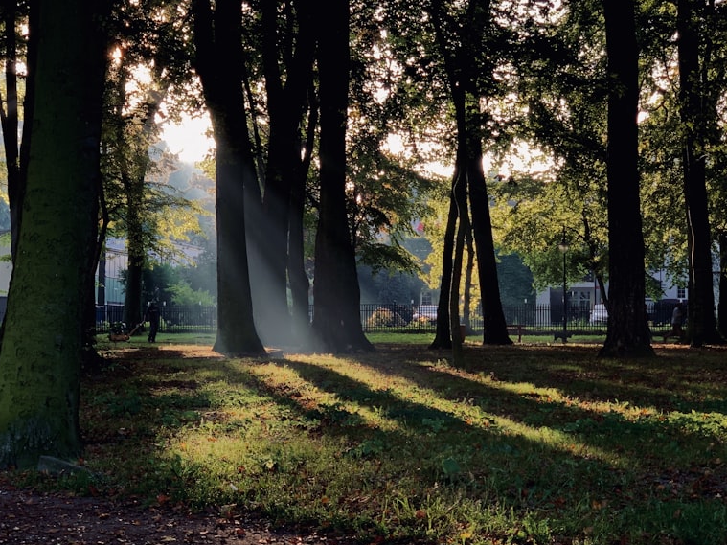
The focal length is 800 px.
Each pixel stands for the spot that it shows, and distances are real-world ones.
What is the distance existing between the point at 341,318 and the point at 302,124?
35.8 feet

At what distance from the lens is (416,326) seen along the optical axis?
49.8m

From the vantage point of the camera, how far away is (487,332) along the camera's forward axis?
27668mm

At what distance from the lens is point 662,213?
33.3m

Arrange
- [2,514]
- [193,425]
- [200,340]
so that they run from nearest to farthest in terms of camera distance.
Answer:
1. [2,514]
2. [193,425]
3. [200,340]

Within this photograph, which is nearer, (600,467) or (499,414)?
(600,467)

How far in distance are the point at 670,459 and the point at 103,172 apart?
23140 mm

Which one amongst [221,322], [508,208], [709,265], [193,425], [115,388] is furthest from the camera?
[508,208]

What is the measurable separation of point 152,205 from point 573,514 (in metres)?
36.0

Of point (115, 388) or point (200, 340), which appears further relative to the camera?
point (200, 340)

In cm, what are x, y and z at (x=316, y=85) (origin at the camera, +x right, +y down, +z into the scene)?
(-160, -639, 2713)

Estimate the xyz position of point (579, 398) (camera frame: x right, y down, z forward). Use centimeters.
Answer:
(321, 187, 1185)

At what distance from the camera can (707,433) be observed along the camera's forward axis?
8.91 meters

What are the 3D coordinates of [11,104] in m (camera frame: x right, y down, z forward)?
(-7.96, -3.80, 18.06)

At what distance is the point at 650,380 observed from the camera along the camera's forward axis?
14180 mm

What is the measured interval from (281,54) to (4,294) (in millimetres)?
36696

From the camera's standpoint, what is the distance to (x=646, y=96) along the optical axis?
97.6 feet

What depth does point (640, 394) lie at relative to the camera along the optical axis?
40.5 feet

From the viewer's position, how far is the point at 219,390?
1282 centimetres

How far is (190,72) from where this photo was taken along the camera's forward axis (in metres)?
17.8

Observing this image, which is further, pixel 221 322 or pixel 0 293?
pixel 0 293

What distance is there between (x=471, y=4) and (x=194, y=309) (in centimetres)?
3318

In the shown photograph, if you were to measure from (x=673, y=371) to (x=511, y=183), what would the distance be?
5546 mm
